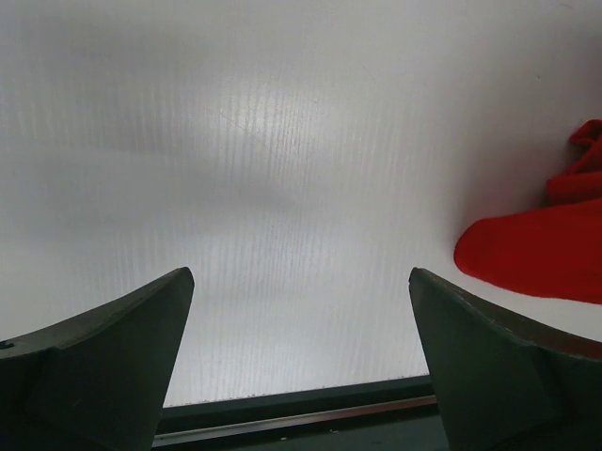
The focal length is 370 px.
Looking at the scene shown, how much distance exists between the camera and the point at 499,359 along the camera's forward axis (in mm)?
80

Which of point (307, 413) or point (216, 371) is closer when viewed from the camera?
point (216, 371)

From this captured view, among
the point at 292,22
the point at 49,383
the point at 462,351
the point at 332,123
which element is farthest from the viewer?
the point at 332,123

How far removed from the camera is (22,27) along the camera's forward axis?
154mm

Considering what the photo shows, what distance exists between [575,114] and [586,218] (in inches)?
3.84

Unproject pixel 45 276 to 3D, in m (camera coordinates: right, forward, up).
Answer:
(-0.131, 0.185, -0.023)

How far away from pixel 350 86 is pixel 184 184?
0.104 metres

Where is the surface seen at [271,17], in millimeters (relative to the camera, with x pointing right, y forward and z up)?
(-16, 180, 105)

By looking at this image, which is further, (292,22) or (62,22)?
(292,22)

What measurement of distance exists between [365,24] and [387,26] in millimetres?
13

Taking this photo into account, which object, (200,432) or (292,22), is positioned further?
(200,432)

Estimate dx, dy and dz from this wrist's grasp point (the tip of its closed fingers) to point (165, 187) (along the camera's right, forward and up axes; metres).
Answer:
(-0.069, 0.040, 0.040)

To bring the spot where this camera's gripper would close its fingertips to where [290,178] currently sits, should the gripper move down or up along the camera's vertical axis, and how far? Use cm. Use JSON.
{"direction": "up", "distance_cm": 4.7}

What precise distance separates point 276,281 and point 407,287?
3.70 inches

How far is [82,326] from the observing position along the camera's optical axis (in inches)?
3.37

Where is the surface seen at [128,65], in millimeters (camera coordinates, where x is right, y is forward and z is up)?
(-81, 169, 77)

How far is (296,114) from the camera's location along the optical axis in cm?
19.8

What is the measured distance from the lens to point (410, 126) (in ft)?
0.718

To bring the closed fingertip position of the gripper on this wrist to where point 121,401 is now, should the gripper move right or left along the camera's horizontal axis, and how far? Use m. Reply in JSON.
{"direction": "left", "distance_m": 0.044}

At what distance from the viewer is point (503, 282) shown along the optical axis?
230 mm

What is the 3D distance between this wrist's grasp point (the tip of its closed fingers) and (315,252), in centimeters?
7.7

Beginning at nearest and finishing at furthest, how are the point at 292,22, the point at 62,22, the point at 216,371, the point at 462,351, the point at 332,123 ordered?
the point at 462,351 → the point at 62,22 → the point at 292,22 → the point at 332,123 → the point at 216,371

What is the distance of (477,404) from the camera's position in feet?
0.297

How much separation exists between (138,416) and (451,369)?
0.090 meters

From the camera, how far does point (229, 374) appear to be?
234mm

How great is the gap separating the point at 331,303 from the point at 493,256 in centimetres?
10.6

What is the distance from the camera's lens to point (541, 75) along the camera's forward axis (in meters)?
0.235
